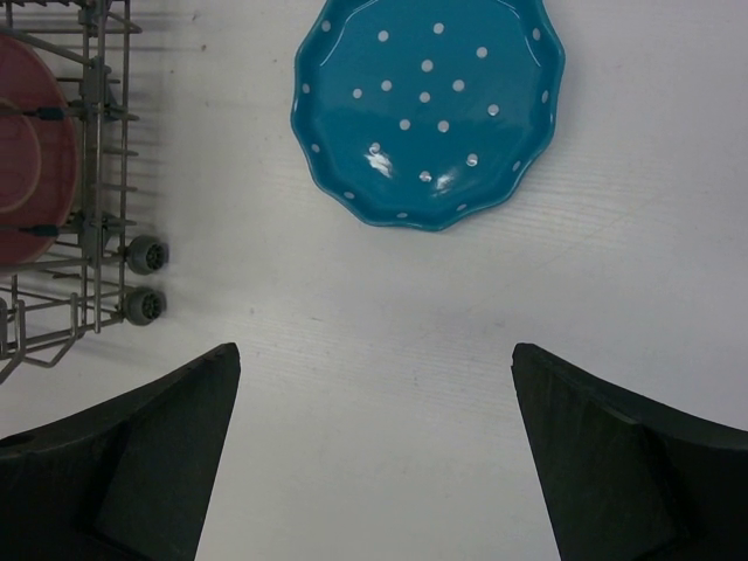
[request] right or left: where does the blue plate @ column 424, row 113 have to go to get to the small wheel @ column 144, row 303?
[reply] left
[request] If the robot picked up the small wheel and carried it over to the blue plate @ column 424, row 113, would it move up or down in the image?
[reply] up
